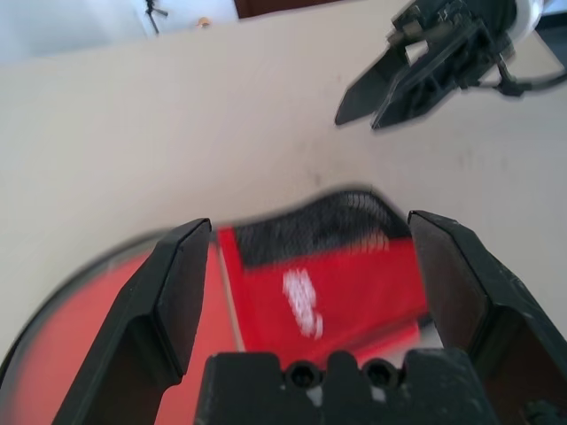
Question: Report the depth value at the spot at (376, 221).
Answer: roughly 24.6 centimeters

Question: Report the depth value at the spot at (464, 64).
Answer: roughly 22.2 centimeters

Question: Report the depth value at the spot at (423, 106).
Answer: roughly 22.6 centimeters

